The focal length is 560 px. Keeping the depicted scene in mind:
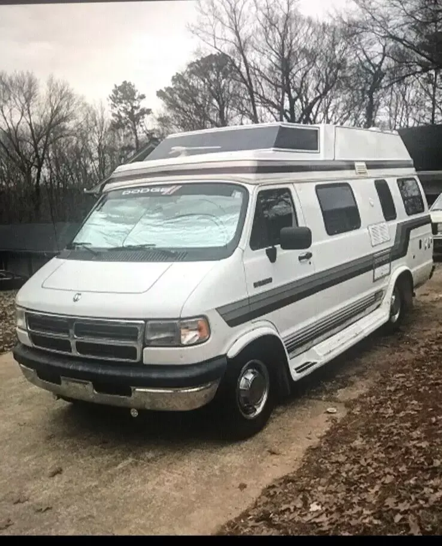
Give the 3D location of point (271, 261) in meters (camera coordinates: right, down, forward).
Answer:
(0.34, -0.07, 3.79)

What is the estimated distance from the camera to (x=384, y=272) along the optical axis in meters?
5.36

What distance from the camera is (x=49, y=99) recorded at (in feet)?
17.7

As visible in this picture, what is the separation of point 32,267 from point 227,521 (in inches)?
209

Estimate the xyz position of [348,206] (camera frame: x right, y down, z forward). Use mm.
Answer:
(1116, -583, 4906)

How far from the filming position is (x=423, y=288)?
8.03m

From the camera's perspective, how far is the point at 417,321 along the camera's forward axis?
6.28 m

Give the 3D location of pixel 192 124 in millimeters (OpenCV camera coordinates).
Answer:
(-280, -1458, 5531)

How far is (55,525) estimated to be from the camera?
279cm

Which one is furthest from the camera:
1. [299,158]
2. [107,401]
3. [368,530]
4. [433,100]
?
[433,100]

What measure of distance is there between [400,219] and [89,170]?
320cm

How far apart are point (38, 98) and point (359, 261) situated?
3.36 metres

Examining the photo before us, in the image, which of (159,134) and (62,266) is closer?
(62,266)

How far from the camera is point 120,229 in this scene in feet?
13.2

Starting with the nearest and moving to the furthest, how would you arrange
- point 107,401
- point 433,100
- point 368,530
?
point 368,530
point 107,401
point 433,100

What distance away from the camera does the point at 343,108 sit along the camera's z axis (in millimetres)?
5383

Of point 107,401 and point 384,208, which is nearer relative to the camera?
point 107,401

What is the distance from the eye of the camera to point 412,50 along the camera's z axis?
4.95 m

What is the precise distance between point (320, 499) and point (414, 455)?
70 centimetres

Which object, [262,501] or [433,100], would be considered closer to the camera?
[262,501]

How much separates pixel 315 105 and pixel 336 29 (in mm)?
709

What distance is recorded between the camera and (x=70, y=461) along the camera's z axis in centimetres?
344

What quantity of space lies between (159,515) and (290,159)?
265 centimetres
